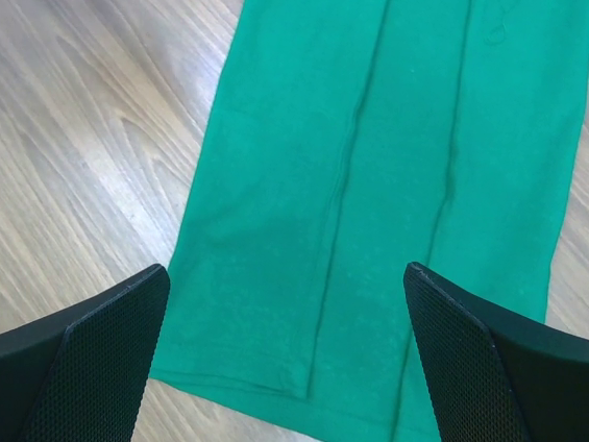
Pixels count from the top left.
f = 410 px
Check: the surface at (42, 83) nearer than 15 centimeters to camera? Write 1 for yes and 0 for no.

0

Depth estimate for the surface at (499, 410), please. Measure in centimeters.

7.9 centimeters

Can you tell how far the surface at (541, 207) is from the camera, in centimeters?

28.1 centimeters

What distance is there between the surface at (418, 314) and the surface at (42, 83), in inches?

14.1 inches

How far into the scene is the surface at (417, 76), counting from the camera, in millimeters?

303 millimeters

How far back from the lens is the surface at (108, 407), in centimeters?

10.5 centimeters

